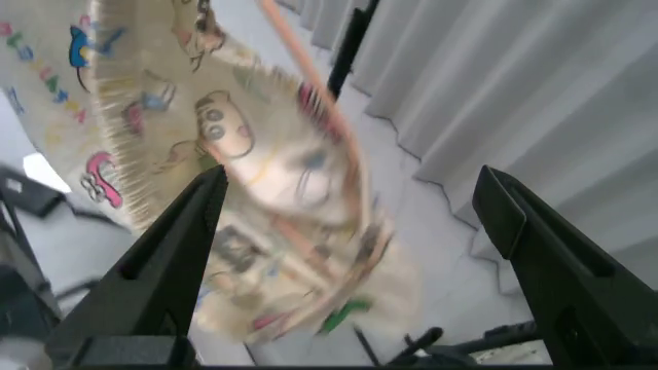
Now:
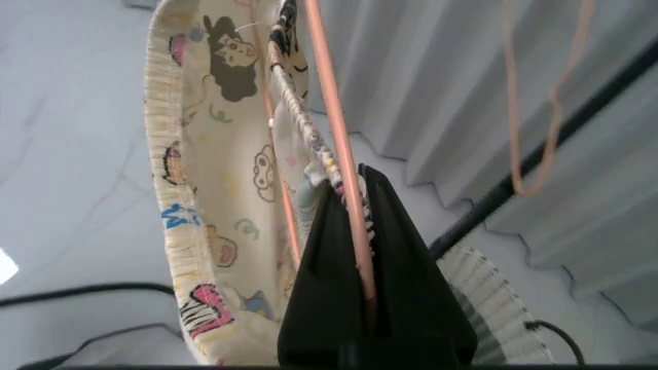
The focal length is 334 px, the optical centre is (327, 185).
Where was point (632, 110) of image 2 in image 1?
out of view
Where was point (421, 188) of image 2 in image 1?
[483, 263]
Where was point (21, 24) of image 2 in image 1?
out of view
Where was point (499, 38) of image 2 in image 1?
[633, 149]
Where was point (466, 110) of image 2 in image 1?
[566, 206]
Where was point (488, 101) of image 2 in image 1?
[595, 206]
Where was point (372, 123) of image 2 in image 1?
[458, 182]
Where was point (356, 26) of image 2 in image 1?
[480, 87]
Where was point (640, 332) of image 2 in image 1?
out of view
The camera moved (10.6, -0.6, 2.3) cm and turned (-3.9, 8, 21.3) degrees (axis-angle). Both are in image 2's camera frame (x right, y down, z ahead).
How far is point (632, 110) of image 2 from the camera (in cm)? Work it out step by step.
In image 1: out of view, so can't triangulate
Depth ≈ 92.1 cm
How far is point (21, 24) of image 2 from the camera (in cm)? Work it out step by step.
In image 1: out of view, so can't triangulate
Depth ≈ 153.0 cm
